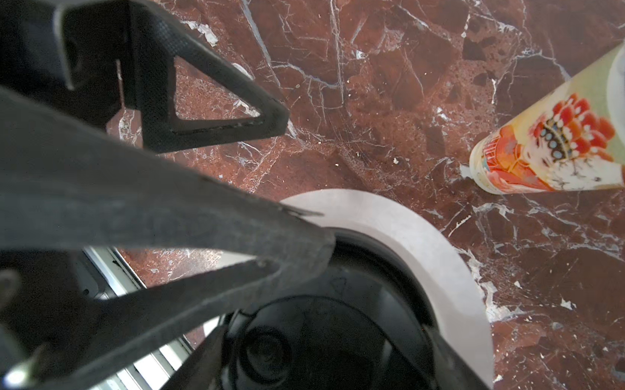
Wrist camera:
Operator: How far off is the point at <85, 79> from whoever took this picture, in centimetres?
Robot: approx. 9.1 cm
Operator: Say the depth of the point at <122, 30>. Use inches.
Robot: approx. 4.3 in
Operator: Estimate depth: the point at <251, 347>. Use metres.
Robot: approx. 0.086 m
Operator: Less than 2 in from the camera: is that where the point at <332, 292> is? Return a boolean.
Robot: false
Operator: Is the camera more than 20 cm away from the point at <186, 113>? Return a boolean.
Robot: true
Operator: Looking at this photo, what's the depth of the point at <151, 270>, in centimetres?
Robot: approx. 29.1 cm
